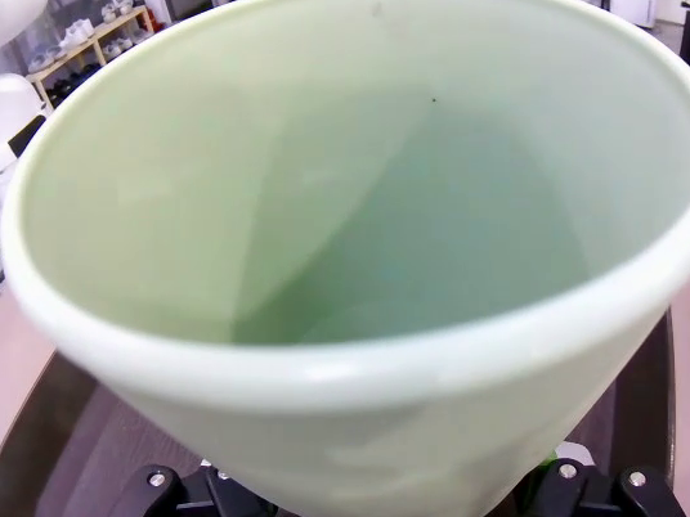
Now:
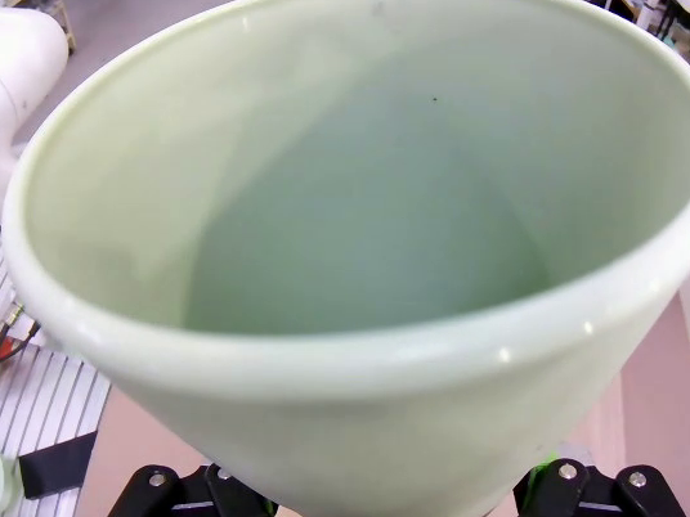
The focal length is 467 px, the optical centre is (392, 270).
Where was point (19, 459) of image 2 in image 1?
out of view
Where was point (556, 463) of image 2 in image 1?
on the gripper
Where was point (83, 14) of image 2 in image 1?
hidden
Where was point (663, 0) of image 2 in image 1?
out of view
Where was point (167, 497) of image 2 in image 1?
on the gripper
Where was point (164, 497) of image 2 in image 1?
on the gripper
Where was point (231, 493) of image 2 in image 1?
on the gripper
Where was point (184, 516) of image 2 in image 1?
on the gripper
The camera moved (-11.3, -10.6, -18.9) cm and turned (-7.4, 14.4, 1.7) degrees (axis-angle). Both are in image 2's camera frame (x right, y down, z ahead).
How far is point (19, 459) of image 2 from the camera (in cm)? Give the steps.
Match in image 1: out of view, so can't triangulate
Depth ≈ 42.9 cm
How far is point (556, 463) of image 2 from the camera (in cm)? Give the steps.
Match in image 1: it moves with the camera, so can't triangulate
Depth ≈ 9.9 cm
